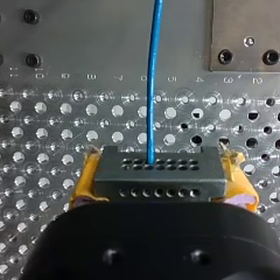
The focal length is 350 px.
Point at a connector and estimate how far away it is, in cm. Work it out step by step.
Position in the image: (158, 170)
Endpoints: (95, 173), (224, 173)
Apparent span = 224 - 95 = 129 px
True span ≈ 4.2 cm
Depth = focal length * true span / apparent span = 350 * 4.2 / 129 = 11.4 cm
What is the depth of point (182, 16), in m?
0.25
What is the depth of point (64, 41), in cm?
25.9
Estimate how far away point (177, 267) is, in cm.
7.0
